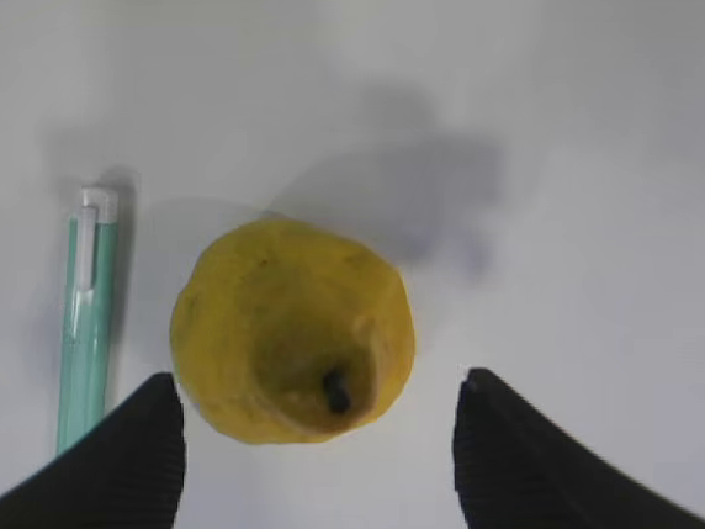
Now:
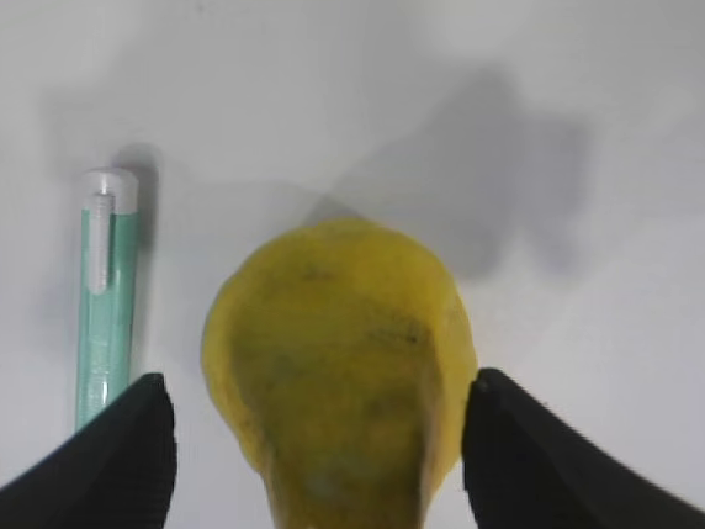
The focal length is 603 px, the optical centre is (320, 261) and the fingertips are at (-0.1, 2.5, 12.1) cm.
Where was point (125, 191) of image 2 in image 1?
[106, 204]
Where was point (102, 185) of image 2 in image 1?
[86, 201]
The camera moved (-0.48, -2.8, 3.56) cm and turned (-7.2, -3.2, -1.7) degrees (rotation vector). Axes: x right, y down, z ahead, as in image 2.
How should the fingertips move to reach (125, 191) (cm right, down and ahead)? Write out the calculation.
Same point in image 1: (106, 204)
Lens distortion: small
With the camera's turn undone = (106, 204) rotated by (7.2, 3.2, 1.7) degrees = (142, 122)
Shift in y = 122 - 191 = -69 px
Pixels from centre = 122 - 261 = -139 px
Depth = (focal length * move down - pixels from centre * move ahead) / shift = (603 * (-2.8) - (-139) * 3.56) / (-69) = (-1688.4 - (-494.84)) / (-69) = -1193.56 / (-69) = 17.3 cm
Right of the camera = (x - centre x) * depth / focal length = (125 - 320) * 17.3 / 603 = -5.6 cm
Down from the camera = (y - centre y) * depth / focal length = (191 - 261) * 17.3 / 603 = -2.0 cm
From the fingertips = (right, down, depth) - fingertips = (-5.6, -2.0, 17.3) - (-0.1, 2.5, 12.1) = (-5.5, -4.5, 5.2) cm
Between the fingers? no
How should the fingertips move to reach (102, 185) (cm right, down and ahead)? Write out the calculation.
Same point in image 1: (86, 201)
Lens distortion: small
With the camera's turn undone = (86, 201) rotated by (7.2, 3.2, 1.7) degrees = (123, 119)
Shift in y = 119 - 185 = -66 px
Pixels from centre = 119 - 261 = -142 px
Depth = (focal length * move down - pixels from centre * move ahead) / shift = (603 * (-2.8) - (-142) * 3.56) / (-66) = (-1688.4 - (-505.52)) / (-66) = -1182.88 / (-66) = 17.9 cm
Right of the camera = (x - centre x) * depth / focal length = (102 - 320) * 17.9 / 603 = -6.5 cm
Down from the camera = (y - centre y) * depth / focal length = (185 - 261) * 17.9 / 603 = -2.3 cm
From the fingertips = (right, down, depth) - fingertips = (-6.5, -2.3, 17.9) - (-0.1, 2.5, 12.1) = (-6.4, -4.8, 5.8) cm
Between the fingers? no
